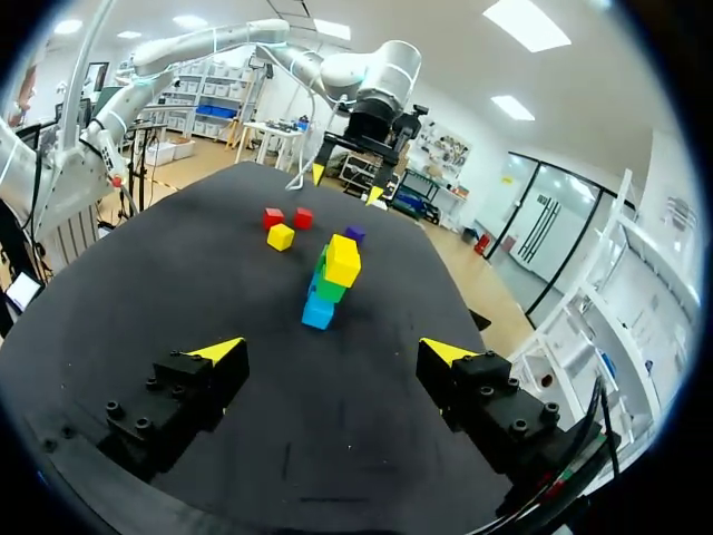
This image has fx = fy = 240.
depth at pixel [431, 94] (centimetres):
338.1
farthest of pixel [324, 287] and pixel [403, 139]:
pixel [403, 139]
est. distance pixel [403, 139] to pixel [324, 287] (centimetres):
250.0
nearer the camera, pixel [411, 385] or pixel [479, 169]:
pixel [411, 385]
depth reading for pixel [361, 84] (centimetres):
38.8
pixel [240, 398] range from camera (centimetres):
16.8
